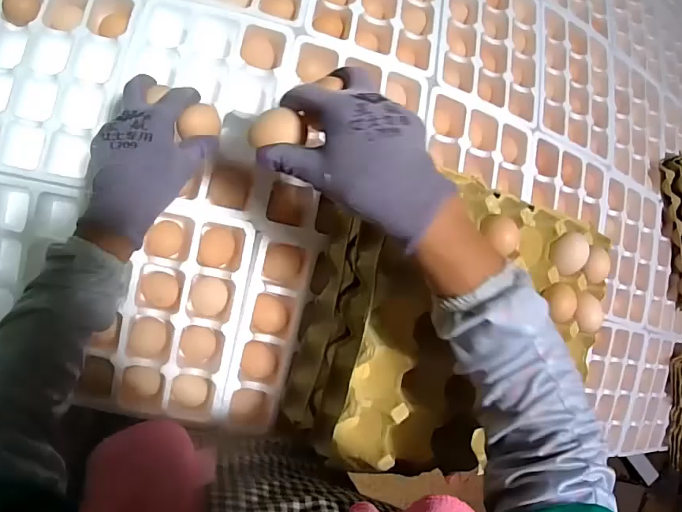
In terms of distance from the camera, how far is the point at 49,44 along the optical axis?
445 millimetres

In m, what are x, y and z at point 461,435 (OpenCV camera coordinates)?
(0.122, 0.171, 0.438)

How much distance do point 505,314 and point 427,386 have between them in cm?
17.3

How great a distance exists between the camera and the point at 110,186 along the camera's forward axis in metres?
0.343

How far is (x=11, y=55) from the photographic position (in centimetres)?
42.9

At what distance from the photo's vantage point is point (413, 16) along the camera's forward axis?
61.9 cm

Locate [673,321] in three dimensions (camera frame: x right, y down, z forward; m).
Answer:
(0.713, 0.137, 0.840)

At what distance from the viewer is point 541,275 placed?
1.513 ft

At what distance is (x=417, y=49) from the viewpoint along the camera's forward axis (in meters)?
0.627

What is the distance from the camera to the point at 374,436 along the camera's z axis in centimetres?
41.1

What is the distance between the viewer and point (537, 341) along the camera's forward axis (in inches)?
11.59

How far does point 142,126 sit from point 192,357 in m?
0.299

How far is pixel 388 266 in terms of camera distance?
1.321 ft

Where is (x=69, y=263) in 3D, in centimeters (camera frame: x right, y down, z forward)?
(-18.8, 0.6, 30.2)
